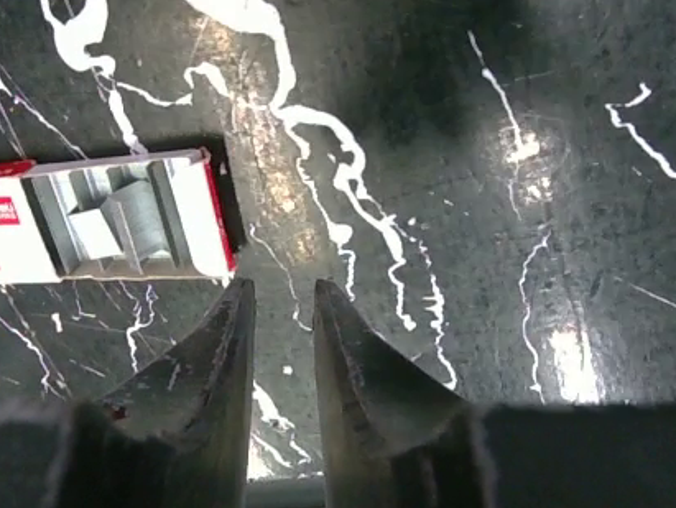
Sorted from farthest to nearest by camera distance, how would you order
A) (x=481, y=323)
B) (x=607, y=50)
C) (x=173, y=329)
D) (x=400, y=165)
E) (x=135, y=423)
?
1. (x=173, y=329)
2. (x=481, y=323)
3. (x=400, y=165)
4. (x=607, y=50)
5. (x=135, y=423)

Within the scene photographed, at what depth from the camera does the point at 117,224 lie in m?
0.20

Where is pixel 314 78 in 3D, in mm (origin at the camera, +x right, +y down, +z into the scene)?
(-6, -47, 169)

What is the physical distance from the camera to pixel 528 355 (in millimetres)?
209

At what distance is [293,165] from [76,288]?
0.312 feet

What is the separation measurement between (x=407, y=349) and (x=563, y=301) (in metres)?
0.05

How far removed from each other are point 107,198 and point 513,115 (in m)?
0.12

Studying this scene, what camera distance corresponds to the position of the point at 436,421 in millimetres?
72

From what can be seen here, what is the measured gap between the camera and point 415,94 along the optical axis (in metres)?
0.17

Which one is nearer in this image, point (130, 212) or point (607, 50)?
point (607, 50)

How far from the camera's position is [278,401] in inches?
9.30

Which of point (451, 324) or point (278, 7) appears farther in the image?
point (451, 324)

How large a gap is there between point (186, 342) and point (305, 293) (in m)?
0.10

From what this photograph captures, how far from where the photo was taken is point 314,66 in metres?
0.17

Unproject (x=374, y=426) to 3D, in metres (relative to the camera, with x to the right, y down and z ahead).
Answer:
(0.004, 0.018, 0.070)

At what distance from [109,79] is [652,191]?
15.1 cm

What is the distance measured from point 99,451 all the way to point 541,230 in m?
0.16

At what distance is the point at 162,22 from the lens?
166mm

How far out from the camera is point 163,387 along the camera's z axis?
8.6 cm

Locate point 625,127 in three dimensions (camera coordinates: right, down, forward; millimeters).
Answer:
(72, -32, 165)

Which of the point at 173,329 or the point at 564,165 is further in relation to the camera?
the point at 173,329

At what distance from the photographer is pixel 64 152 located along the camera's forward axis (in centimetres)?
19.2

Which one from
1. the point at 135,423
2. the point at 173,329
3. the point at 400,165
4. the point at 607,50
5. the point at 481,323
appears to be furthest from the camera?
the point at 173,329
